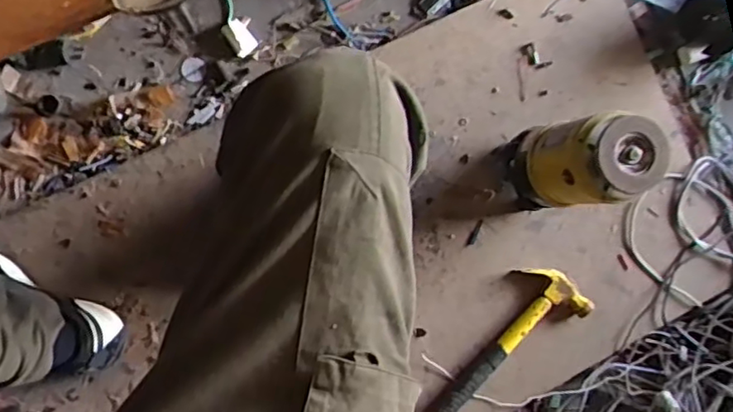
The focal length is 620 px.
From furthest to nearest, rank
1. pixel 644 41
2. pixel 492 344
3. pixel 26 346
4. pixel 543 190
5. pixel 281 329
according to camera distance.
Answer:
1. pixel 644 41
2. pixel 492 344
3. pixel 543 190
4. pixel 26 346
5. pixel 281 329

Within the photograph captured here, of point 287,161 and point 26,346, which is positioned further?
point 26,346

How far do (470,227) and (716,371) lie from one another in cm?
59.4

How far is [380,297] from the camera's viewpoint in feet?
1.304

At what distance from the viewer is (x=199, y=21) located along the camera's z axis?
92.5 cm

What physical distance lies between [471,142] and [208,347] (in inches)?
26.84

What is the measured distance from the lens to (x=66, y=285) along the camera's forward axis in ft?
2.879

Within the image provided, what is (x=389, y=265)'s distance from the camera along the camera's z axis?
0.403 m

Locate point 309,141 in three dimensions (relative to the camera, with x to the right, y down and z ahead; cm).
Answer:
(-3.6, -4.0, 38.5)

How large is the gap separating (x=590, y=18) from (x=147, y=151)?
740 millimetres

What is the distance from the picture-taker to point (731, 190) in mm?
1130

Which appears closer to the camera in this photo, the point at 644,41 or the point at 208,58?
the point at 208,58

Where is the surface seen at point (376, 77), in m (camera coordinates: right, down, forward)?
(0.006, -0.086, 0.412)

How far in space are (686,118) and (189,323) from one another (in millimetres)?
1002

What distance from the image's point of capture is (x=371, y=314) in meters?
0.394

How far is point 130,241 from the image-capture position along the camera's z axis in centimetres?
89.3

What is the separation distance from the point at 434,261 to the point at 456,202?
0.100m

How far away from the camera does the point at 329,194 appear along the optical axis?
381 mm

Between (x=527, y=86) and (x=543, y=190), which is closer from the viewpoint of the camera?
(x=543, y=190)

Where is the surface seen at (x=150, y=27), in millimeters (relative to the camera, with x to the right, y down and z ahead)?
(-321, -266, 921)

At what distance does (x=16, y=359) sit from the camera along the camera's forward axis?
0.690 m

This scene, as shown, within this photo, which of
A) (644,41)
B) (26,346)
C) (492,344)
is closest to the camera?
(26,346)

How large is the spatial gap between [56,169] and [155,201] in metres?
0.151
